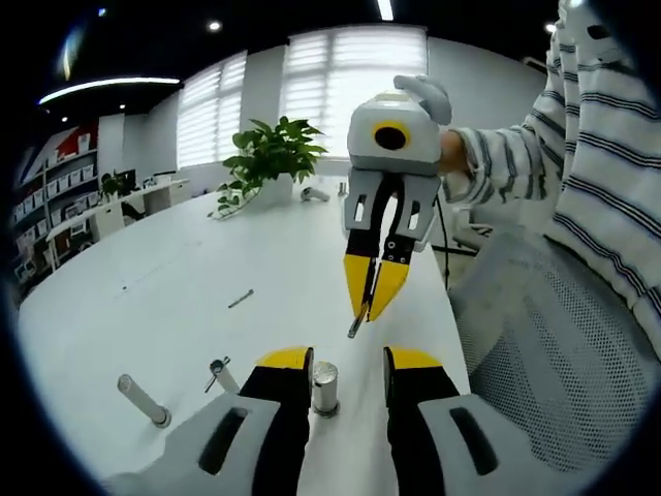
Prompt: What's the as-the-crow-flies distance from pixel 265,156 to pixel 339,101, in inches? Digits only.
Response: 74.6

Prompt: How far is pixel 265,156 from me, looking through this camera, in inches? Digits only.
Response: 27.9

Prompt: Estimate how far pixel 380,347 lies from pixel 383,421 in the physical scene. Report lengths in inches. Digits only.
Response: 3.7

